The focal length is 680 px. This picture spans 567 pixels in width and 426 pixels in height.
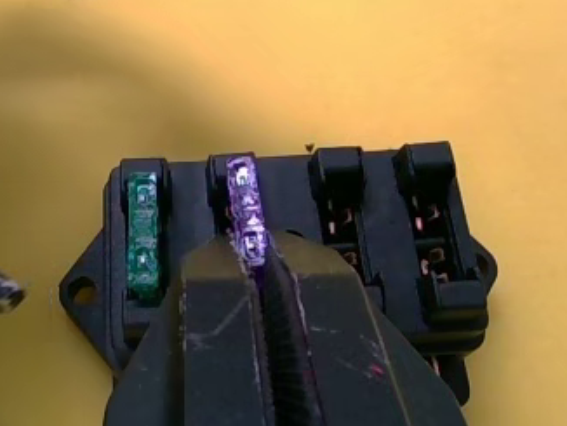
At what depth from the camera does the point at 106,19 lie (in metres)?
0.159

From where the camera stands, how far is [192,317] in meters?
0.071

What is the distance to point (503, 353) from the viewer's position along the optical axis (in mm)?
134

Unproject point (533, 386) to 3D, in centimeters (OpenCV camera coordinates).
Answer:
(4.5, 3.1, 13.1)

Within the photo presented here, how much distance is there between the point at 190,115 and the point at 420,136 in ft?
0.166

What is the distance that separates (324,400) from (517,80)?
0.122 meters

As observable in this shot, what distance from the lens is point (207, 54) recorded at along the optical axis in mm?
158

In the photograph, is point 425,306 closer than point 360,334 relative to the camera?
No

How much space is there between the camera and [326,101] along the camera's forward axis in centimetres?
15.6

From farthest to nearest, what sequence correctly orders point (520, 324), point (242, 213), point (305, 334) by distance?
point (520, 324)
point (242, 213)
point (305, 334)

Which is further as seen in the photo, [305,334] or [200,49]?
[200,49]

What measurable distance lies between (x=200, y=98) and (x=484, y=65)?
0.220 feet

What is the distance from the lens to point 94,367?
12.3cm

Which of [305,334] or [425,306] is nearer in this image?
[305,334]

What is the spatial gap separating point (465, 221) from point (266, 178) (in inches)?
1.45

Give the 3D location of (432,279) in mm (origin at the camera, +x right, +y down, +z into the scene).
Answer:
(25, 11, 120)

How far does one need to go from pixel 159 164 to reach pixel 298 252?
0.138 feet

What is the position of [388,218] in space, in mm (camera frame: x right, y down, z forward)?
(19, 1, 130)

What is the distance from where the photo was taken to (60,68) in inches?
5.94

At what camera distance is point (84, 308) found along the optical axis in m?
0.123

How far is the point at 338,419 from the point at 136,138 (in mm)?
97

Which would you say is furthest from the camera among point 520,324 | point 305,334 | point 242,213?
point 520,324

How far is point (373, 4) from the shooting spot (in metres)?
0.171
